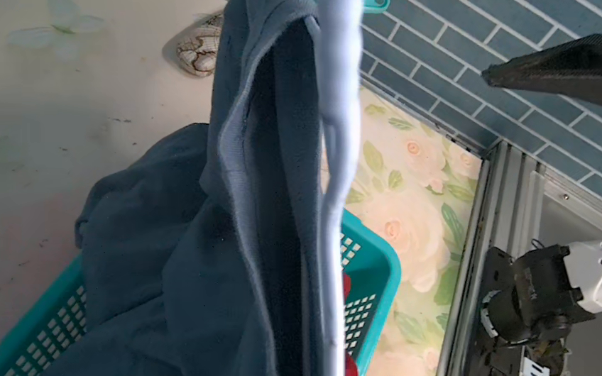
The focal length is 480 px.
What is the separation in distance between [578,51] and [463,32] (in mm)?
511

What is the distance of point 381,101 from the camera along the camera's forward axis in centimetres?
75.7

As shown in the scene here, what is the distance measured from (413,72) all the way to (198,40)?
0.352 m

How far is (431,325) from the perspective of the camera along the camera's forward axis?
60.2cm

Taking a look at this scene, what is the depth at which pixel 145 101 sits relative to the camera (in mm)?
623

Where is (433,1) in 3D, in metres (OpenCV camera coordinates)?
(0.196, -0.256, 0.683)

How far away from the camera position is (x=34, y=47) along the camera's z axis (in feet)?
1.990

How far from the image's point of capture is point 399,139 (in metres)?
0.737

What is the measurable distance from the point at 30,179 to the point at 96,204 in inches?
5.04

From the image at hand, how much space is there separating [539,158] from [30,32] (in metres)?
0.793

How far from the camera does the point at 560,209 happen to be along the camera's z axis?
0.783 m

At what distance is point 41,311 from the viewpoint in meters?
0.379

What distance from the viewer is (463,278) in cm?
65.0

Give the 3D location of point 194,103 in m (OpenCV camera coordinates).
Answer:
(-0.142, -0.106, 0.647)

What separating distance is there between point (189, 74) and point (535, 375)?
597mm

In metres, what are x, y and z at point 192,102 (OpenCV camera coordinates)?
(-0.144, -0.107, 0.645)

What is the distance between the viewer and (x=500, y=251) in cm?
67.8
